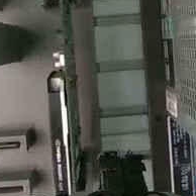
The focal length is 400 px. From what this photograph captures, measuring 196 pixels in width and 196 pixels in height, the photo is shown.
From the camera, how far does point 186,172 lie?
34.1 cm

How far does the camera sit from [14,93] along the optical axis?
34.0 cm

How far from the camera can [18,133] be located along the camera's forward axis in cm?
32.9

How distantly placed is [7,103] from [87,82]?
7.0 cm

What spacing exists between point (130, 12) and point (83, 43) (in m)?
0.049

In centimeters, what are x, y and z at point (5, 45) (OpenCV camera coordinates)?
(-6.0, -3.4, 25.7)

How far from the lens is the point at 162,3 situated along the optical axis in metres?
0.315

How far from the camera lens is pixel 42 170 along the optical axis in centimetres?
34.9

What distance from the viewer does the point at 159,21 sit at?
0.322m

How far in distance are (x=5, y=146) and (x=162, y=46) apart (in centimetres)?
14.9

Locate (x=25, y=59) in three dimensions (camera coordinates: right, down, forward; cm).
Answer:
(-6.1, -3.3, 33.6)

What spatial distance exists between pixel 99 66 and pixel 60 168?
0.348 ft

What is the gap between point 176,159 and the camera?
0.340 metres

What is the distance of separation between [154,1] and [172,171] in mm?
142

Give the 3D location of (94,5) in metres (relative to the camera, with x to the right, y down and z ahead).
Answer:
(-0.003, -0.080, 0.338)

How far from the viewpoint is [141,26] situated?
1.074 feet

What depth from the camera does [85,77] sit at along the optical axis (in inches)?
13.43

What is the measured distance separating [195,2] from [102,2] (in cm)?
13.5
